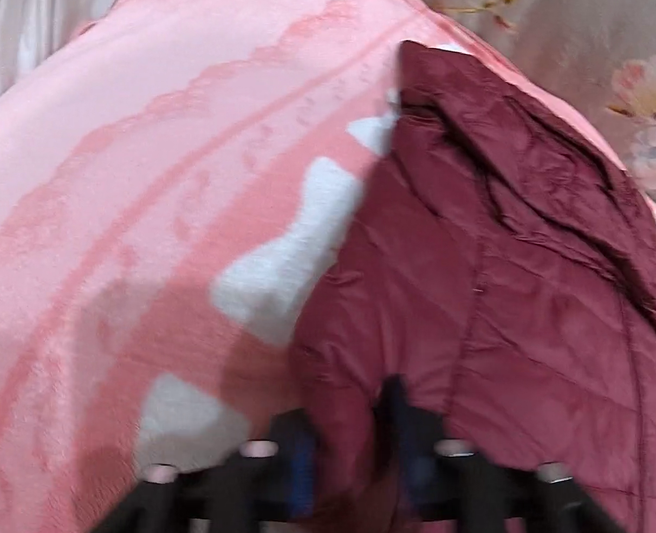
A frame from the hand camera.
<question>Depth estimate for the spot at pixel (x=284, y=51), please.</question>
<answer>27.0 cm</answer>
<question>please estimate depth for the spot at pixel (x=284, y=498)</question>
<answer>6.2 cm</answer>
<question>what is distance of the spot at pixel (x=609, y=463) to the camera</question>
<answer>11.6 cm</answer>
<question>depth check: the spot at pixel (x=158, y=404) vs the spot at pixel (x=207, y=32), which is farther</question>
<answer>The spot at pixel (x=207, y=32)</answer>
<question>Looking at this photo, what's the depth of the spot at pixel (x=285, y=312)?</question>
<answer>14.2 cm</answer>
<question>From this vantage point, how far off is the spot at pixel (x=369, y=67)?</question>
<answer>30.2 cm</answer>
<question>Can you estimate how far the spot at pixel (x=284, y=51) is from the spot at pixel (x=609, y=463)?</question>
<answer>41.1 cm</answer>
